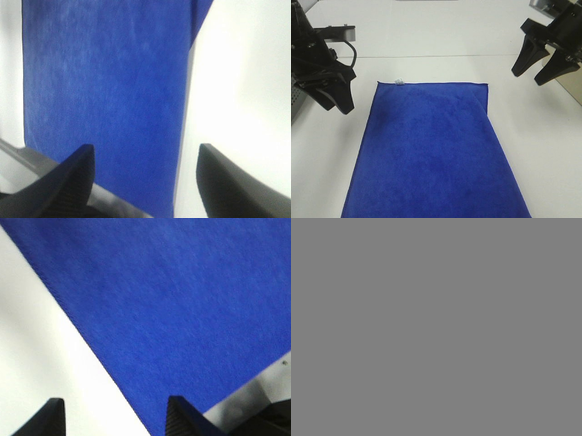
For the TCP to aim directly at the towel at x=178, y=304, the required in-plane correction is 6.0 centimetres right and 1.4 centimetres up.
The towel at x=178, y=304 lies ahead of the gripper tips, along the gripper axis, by 15.1 centimetres.
